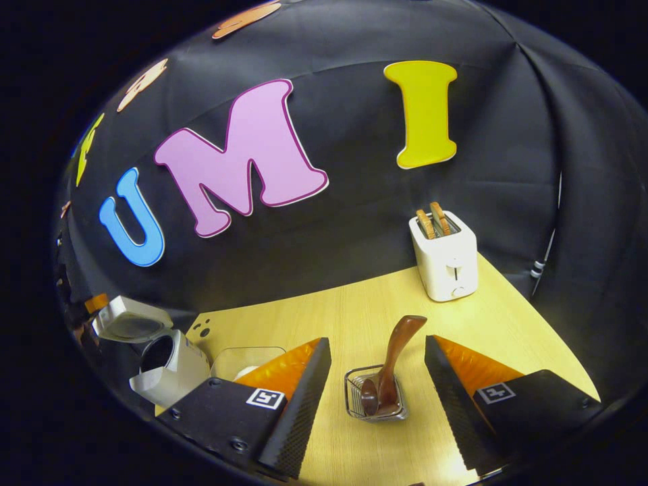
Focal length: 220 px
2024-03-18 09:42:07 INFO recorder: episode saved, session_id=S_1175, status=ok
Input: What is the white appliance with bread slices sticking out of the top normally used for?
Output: It is used for toasting bread.
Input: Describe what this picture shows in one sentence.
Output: A fisheye view past two gripper fingers shows a light wooden table with a white appliance, a small wire basket holding a brown wooden utensil and other items, in front of a black backdrop with big colorful letters.
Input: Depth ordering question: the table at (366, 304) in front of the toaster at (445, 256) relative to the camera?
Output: nope
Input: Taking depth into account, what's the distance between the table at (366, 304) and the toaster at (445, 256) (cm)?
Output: The distance is about 25.4 cm.
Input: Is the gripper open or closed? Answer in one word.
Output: Open
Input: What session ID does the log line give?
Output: S_1175
